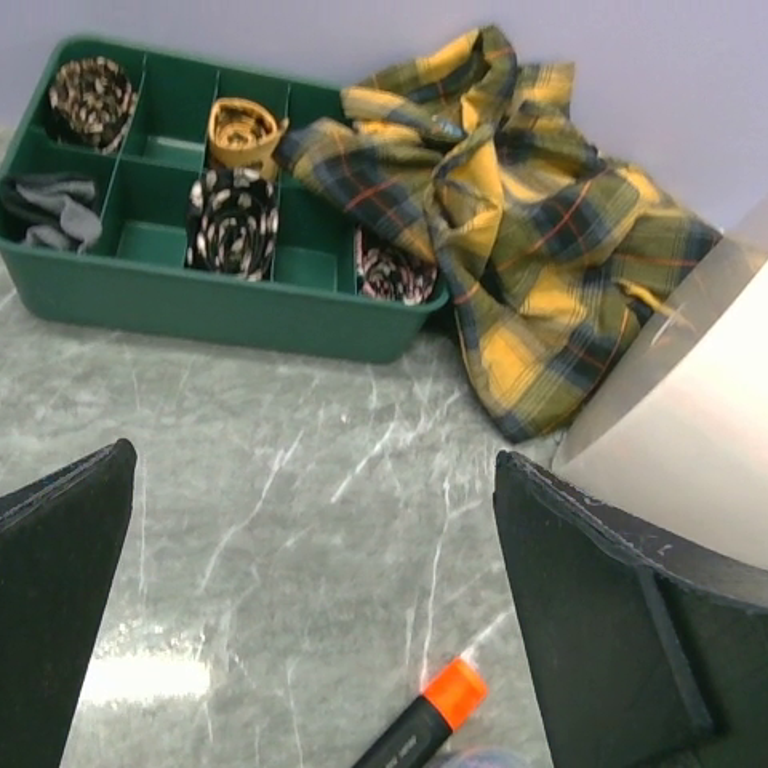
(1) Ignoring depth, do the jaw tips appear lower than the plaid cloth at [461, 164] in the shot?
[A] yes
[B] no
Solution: A
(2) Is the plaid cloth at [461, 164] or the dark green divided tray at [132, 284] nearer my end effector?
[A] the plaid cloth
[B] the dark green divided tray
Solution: B
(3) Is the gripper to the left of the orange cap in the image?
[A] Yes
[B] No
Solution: A
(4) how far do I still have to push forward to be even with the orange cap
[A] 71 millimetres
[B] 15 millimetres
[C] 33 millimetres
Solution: B
